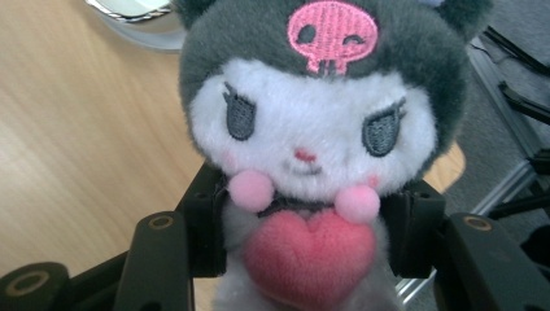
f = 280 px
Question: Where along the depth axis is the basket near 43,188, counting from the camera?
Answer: not in view

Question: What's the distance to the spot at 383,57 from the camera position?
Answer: 62 millimeters

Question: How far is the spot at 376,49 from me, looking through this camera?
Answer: 61 millimeters

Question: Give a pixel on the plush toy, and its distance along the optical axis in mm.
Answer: 311,149, 67 millimeters

